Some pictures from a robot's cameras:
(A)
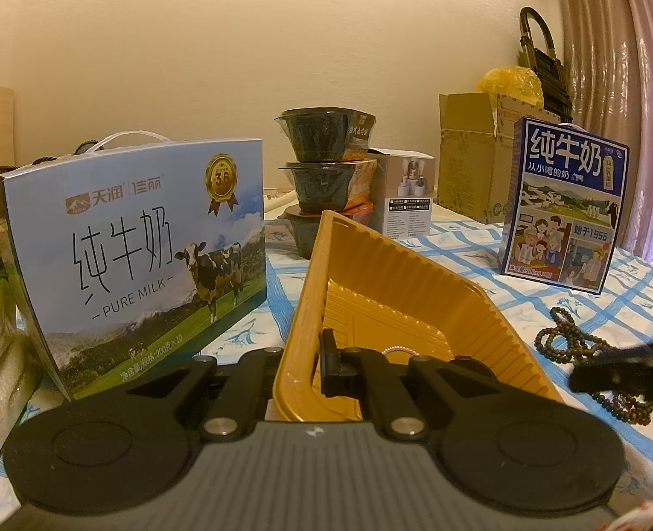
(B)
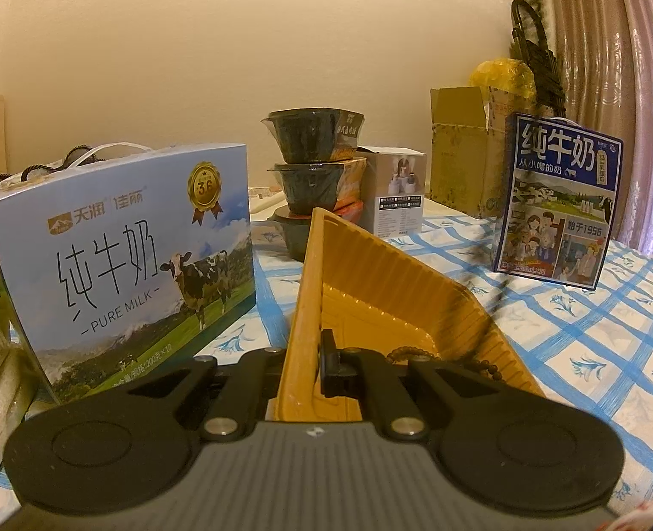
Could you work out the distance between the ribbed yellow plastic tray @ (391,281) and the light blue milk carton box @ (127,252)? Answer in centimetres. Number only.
26.0

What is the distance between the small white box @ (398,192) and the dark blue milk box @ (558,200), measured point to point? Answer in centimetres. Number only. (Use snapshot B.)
32.4

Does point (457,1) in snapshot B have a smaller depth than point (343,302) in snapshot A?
nope

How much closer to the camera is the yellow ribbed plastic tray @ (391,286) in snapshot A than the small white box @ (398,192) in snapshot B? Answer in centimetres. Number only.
28.9

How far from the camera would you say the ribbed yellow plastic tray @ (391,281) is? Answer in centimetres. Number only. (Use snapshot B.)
34.0

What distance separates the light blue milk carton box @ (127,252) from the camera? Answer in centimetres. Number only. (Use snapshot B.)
21.1

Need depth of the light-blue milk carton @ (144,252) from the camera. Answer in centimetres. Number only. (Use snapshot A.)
21.8

